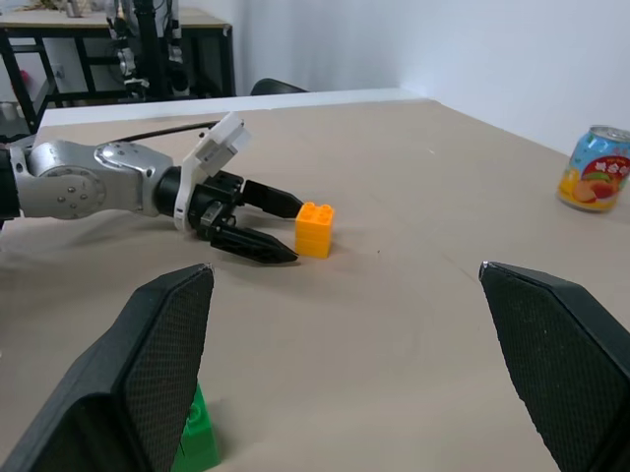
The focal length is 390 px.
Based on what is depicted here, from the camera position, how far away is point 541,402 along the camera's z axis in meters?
0.076

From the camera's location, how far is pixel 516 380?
85mm

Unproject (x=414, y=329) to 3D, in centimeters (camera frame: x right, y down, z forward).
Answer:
(7.6, 6.8, 28.4)

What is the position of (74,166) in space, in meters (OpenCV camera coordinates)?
(-0.187, -0.055, 0.305)

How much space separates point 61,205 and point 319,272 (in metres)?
0.219

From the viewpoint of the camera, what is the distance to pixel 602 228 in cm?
43.1

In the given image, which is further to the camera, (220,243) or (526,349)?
(220,243)

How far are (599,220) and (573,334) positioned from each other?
47.8 cm

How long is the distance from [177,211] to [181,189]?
0.78 inches

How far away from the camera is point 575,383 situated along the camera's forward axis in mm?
67

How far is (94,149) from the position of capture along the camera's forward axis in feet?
1.092

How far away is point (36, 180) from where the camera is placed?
29.8cm

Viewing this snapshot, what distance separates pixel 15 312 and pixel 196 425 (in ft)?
0.632

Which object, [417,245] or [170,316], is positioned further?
[417,245]

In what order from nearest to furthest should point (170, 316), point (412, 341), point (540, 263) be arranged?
point (170, 316) < point (412, 341) < point (540, 263)

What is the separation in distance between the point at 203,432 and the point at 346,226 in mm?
260

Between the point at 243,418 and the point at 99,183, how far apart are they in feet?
0.739

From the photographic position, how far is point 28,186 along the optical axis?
29.8cm

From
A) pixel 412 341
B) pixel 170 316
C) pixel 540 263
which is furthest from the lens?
pixel 540 263

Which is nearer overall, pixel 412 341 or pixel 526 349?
pixel 526 349

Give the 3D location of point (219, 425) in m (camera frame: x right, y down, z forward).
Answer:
(-0.051, 0.105, 0.214)

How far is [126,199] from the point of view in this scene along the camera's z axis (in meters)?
0.339

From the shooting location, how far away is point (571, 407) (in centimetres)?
6.8
